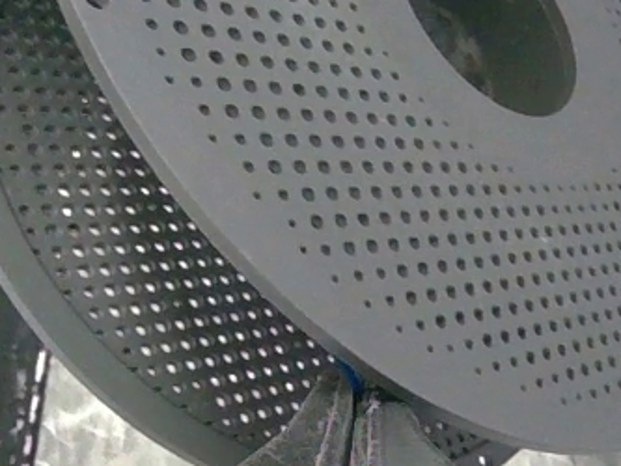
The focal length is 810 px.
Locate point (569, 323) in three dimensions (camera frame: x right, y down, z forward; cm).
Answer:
(5.2, 1.8, 15.8)

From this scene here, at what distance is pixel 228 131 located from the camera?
0.13 m

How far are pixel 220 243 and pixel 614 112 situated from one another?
117 mm

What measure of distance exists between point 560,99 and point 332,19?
67mm

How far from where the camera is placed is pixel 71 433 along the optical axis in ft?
1.32

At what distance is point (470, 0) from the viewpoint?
212 millimetres

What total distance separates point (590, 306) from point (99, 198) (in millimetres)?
108

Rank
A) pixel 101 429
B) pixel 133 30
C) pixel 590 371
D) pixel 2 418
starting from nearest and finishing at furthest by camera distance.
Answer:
pixel 133 30 < pixel 590 371 < pixel 101 429 < pixel 2 418

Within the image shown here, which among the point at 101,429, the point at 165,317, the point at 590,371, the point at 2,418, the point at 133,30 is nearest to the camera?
the point at 133,30

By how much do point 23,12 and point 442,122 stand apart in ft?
0.32

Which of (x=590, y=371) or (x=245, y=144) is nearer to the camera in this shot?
(x=245, y=144)

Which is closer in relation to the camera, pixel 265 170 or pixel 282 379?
pixel 265 170

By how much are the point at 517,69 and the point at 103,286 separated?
0.11 meters

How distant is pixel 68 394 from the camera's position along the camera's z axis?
411 mm

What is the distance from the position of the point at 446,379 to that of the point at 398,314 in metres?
0.01

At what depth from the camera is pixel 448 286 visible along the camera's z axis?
5.69 inches

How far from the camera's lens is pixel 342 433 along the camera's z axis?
0.356ft

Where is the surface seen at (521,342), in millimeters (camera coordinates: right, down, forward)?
(40, 21, 148)

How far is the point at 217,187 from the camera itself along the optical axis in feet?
0.41

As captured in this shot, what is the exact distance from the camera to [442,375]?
5.29 inches

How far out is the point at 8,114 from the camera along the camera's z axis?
182 millimetres

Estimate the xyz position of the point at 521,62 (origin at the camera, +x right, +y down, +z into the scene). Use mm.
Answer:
(54, -44, 206)

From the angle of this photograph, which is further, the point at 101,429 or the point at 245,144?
the point at 101,429
